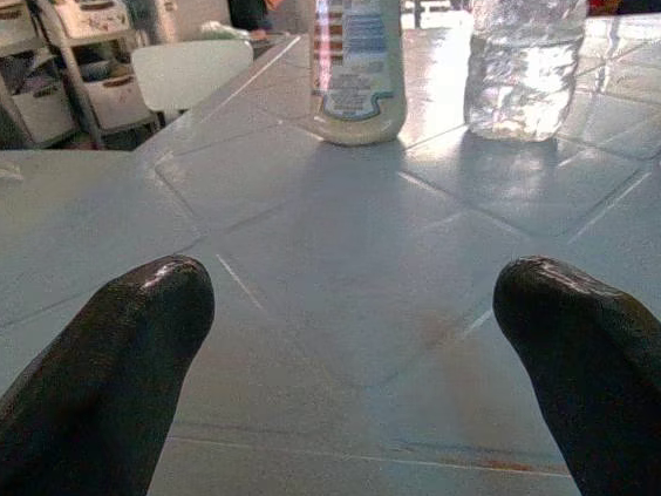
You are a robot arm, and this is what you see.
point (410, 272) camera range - 18.1 cm
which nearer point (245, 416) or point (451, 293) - point (245, 416)
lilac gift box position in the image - lilac gift box not visible
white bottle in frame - true
